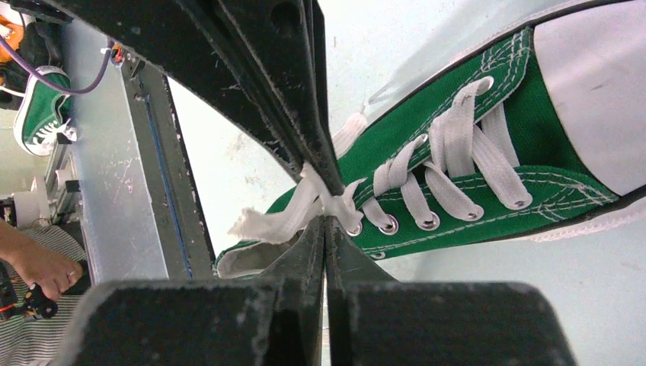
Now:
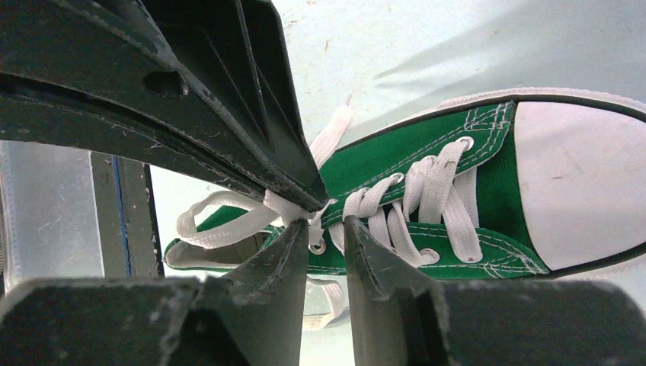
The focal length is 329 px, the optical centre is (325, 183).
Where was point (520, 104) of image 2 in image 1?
[537, 27]
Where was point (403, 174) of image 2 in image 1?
[427, 134]
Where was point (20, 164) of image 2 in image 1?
[100, 226]
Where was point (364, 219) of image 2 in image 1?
[396, 189]
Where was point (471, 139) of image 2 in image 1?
[490, 78]
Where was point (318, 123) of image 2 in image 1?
[341, 117]
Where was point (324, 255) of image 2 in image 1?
[362, 236]
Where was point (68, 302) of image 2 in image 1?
on the gripper
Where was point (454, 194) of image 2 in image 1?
[484, 137]
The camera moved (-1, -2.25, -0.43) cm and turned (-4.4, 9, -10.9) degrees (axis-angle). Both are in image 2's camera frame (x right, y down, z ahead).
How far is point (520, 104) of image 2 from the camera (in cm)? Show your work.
In image 1: (537, 27)
Lens distortion: small
With the camera's turn undone = (537, 27) rotated by (4.4, -9, 10.9) degrees = (501, 47)
Parallax in y = 47 − 104 = -57 px
Pixels from centre = 47 − 183 = -136 px
Depth = (focal length × move down − pixels from centre × move ahead) ÷ parallax = (329 × (-2.25) − (-136) × (-0.43)) ÷ (-57) = (-740.25 − 58.48) ÷ (-57) = -798.73 ÷ (-57) = 14.0 cm
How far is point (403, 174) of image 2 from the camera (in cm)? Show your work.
In image 1: (427, 134)
Lens distortion: small
With the camera's turn undone = (427, 134) rotated by (4.4, -9, 10.9) degrees = (383, 125)
Parallax in y = 125 − 174 = -49 px
Pixels from centre = 125 − 183 = -58 px
Depth = (focal length × move down − pixels from centre × move ahead) ÷ parallax = (329 × (-2.25) − (-58) × (-0.43)) ÷ (-49) = (-740.25 − 24.94) ÷ (-49) = -765.19 ÷ (-49) = 15.6 cm
